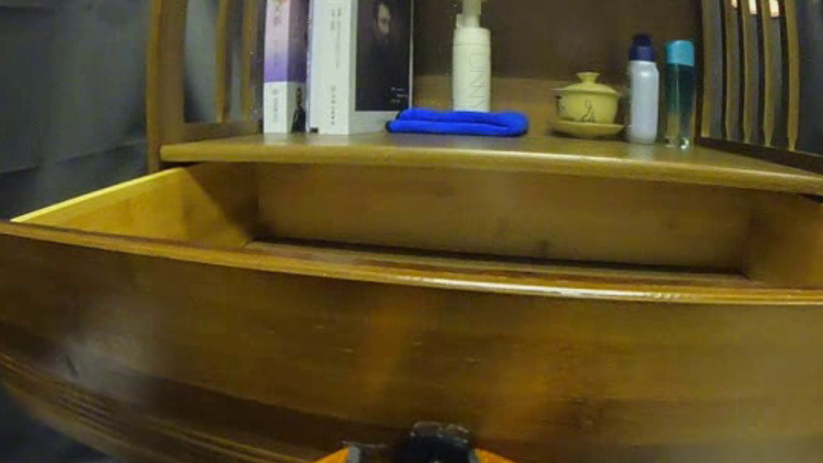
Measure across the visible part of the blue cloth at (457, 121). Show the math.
Physical size: about 14.2 cm
Edge pixels: (393, 120), (527, 124)
Size in pixels = sqrt((527 - 393)^2 + (124 - 120)^2) = 134 px
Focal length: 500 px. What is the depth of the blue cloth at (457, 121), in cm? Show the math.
Depth = focal length * physical size / size in pixels = 500 * 14.2 / 134 = 53.0 cm
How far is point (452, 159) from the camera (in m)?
0.319
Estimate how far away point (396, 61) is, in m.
0.543
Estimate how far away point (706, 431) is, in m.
0.132
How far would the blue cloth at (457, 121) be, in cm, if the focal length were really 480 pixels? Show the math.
Depth = focal length * physical size / size in pixels = 480 * 14.2 / 134 = 50.9 cm
